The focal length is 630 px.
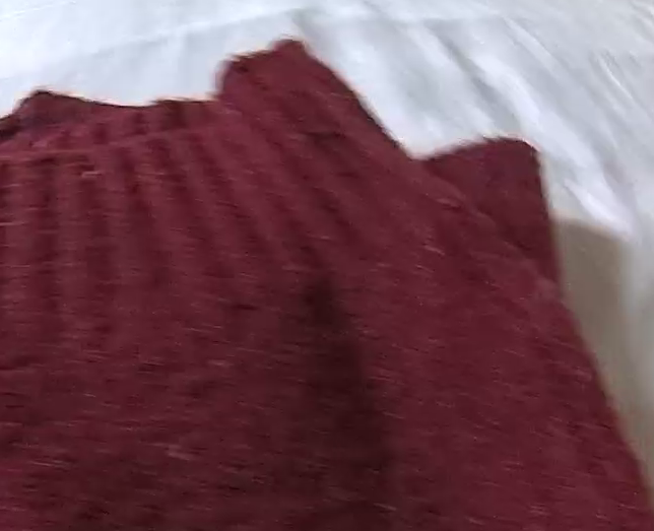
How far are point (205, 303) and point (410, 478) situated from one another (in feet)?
0.197

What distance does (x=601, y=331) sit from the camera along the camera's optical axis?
0.196 m

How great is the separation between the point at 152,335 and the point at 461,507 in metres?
0.075

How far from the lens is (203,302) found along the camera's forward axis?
0.467 feet

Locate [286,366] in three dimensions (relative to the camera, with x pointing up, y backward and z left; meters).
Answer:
(-0.021, -0.133, 0.009)

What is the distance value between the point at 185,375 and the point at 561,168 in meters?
0.194

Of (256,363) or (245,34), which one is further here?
(245,34)

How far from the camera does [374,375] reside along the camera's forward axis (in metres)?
0.135

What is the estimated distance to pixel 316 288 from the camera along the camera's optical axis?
0.149 m

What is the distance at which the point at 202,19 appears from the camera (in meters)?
0.326

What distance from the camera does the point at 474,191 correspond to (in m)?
0.187

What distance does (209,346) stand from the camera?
0.134 m

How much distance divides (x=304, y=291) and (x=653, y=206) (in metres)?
0.182

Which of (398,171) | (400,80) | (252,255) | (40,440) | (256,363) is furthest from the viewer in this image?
(400,80)

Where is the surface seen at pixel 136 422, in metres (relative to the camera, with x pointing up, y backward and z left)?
(-0.031, -0.119, 0.038)

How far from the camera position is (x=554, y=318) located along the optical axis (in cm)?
14.4

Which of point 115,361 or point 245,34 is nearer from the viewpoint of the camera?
point 115,361

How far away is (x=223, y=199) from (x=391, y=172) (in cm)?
4.8

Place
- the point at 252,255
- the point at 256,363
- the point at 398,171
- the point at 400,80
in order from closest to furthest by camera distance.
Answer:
the point at 256,363, the point at 252,255, the point at 398,171, the point at 400,80

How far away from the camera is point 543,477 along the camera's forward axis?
118 millimetres

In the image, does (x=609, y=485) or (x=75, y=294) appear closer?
(x=609, y=485)

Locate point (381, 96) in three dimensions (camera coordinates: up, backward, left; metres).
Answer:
(0.076, -0.276, -0.025)

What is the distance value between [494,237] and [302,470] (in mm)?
81
